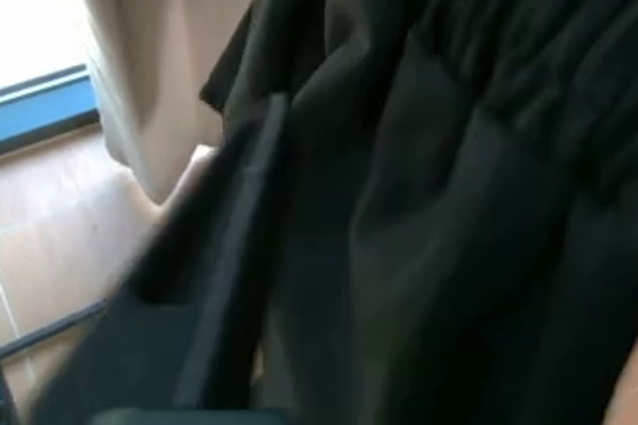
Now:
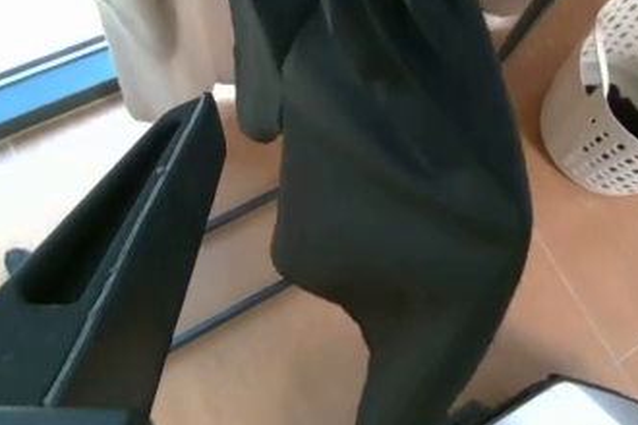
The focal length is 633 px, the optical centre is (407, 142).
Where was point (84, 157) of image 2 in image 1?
[38, 197]
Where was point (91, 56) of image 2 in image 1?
[57, 91]
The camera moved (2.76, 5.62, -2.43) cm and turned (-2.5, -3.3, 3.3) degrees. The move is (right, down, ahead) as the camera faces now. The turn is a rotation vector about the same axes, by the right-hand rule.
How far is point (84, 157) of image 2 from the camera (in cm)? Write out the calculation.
In image 1: (38, 197)
Lens distortion: small
Without the rotation = (38, 197) rotated by (2.5, 3.3, -3.3) degrees = (89, 187)
Shift in y = 187 - 157 = 30 px
Pixels from centre = 187 - 142 = 45 px
Depth = (focal length · move down - pixels from centre · move ahead) / shift = (633 · 5.62 - 45 · (-2.43)) / 30 = (3557.46 - (-109.35)) / 30 = 3666.81 / 30 = 122.2 cm
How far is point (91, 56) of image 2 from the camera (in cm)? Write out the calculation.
In image 1: (57, 91)
Lens distortion: small
Without the rotation = (57, 91) rotated by (2.5, 3.3, -3.3) degrees = (99, 84)
Shift in y = 84 - 56 = 28 px
Pixels from centre = 84 - 142 = -58 px
Depth = (focal length · move down - pixels from centre · move ahead) / shift = (633 · 5.62 - (-58) · (-2.43)) / 28 = (3557.46 - 140.94) / 28 = 3416.52 / 28 = 122.0 cm
